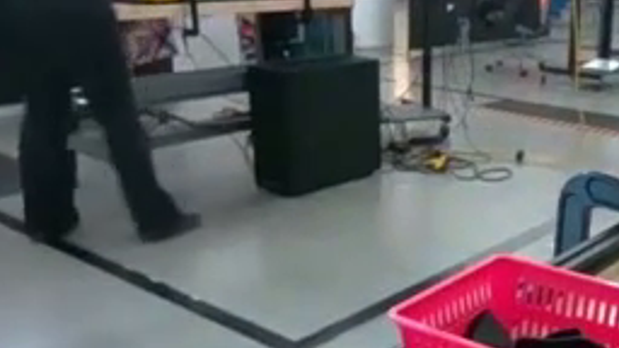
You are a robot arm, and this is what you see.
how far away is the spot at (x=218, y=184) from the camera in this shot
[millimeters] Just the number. 3978
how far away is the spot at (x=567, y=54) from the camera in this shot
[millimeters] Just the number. 5591
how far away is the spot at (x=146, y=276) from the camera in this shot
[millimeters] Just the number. 2940
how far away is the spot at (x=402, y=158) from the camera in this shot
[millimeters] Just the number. 4358
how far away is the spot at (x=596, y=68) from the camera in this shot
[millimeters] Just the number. 5411
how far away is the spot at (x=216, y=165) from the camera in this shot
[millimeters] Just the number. 4296
